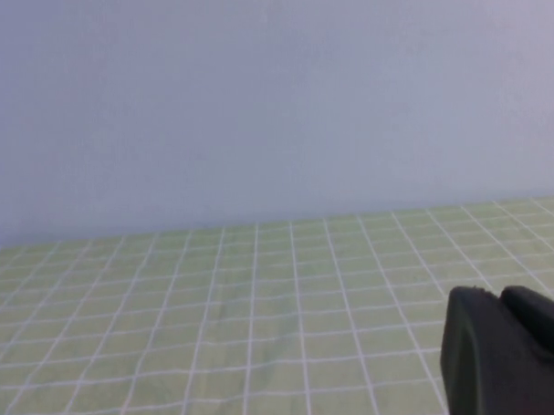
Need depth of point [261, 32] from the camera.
27.6 inches.
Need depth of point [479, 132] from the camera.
29.9 inches.
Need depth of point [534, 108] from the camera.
29.4 inches.
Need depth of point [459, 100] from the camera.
29.2 inches.
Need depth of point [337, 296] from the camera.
22.6 inches.
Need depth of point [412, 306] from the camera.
21.1 inches.
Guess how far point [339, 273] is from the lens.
24.7 inches.
